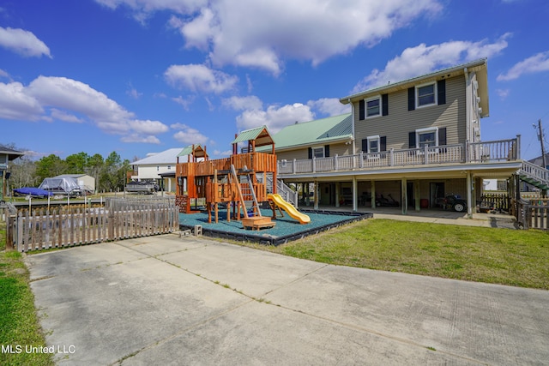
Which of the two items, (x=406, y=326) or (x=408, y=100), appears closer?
(x=406, y=326)

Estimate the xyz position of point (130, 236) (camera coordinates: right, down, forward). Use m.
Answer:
(-5.19, 1.92, 9.50)

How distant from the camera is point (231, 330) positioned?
3264mm

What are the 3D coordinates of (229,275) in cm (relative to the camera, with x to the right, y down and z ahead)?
(-92, 190, 538)

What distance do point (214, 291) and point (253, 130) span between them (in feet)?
35.6

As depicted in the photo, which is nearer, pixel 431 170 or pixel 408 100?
pixel 431 170

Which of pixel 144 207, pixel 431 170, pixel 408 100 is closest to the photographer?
pixel 144 207

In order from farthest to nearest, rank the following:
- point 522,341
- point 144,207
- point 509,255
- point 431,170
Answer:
point 431,170
point 144,207
point 509,255
point 522,341

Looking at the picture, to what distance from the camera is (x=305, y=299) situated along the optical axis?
420 centimetres

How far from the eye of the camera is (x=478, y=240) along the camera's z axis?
8688mm

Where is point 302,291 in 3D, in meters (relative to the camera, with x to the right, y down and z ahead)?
(0.48, 1.87, 4.56)

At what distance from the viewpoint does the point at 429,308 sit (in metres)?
3.88

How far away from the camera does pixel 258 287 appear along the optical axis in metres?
4.73

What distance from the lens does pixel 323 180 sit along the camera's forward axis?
20.2 meters

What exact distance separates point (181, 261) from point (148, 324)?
3.12 meters

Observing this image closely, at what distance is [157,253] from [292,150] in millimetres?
19772

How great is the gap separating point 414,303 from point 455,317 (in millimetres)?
562

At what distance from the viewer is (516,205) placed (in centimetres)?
1268

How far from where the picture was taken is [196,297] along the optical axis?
4.30 meters

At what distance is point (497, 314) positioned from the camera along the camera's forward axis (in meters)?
3.69

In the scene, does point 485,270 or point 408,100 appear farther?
point 408,100

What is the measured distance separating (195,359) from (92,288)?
3.20 metres

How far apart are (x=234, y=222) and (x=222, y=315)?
31.2ft
